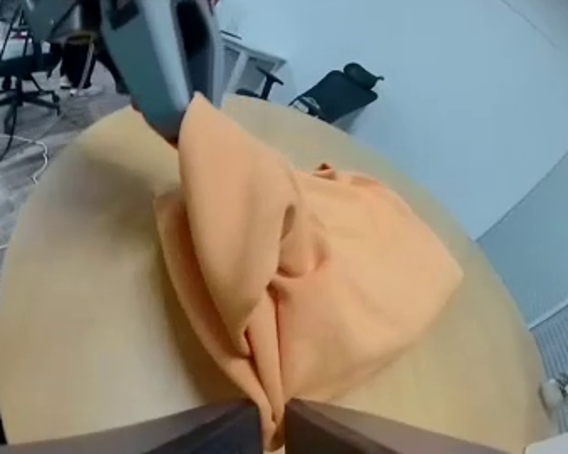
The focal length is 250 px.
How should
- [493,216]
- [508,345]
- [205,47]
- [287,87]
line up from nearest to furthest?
[205,47]
[508,345]
[493,216]
[287,87]

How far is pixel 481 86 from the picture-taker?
1547mm

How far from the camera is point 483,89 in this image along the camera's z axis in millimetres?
1548

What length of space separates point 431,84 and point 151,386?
234.2 cm

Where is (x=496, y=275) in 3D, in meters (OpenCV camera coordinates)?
(0.648, 0.122, 0.631)

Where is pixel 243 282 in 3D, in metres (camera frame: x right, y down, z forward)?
(-0.020, 0.027, 0.119)

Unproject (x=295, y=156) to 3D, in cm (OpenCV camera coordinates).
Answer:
(1.9, -11.6, 41.9)

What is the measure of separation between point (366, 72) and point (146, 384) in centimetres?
223.6

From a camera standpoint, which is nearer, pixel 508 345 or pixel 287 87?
pixel 508 345

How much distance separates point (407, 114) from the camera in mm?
1885

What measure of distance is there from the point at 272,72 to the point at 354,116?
33.76 inches

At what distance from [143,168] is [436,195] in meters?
2.22

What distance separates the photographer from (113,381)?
0.10 metres

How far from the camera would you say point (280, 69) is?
222.2cm

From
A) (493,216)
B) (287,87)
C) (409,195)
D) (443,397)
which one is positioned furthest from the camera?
(287,87)

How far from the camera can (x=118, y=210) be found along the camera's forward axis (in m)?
0.18

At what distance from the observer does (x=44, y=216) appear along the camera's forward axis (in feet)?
0.47

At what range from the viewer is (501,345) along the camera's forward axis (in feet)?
1.13

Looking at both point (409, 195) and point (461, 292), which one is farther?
point (409, 195)

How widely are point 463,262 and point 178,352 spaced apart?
60.5cm

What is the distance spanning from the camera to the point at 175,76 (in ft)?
0.38

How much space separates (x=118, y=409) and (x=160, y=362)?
0.03 metres

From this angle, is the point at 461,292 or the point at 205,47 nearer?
the point at 205,47
